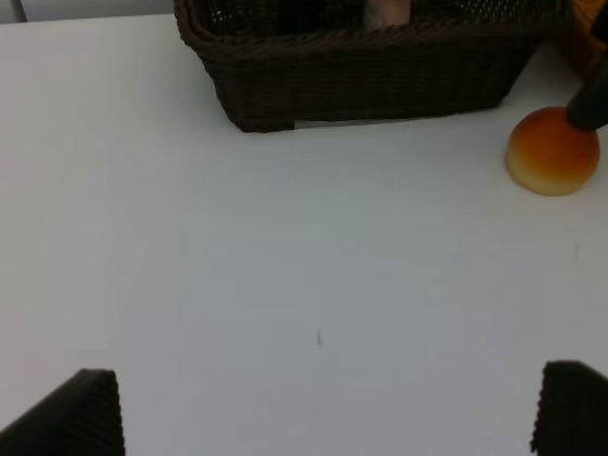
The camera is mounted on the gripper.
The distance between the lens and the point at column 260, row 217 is 48.9cm.
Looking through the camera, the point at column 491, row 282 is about 45.9cm away.
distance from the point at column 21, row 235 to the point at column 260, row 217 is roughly 16.8cm
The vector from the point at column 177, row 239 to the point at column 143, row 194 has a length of 5.2cm.
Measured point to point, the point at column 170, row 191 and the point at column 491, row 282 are 24.3cm apart.
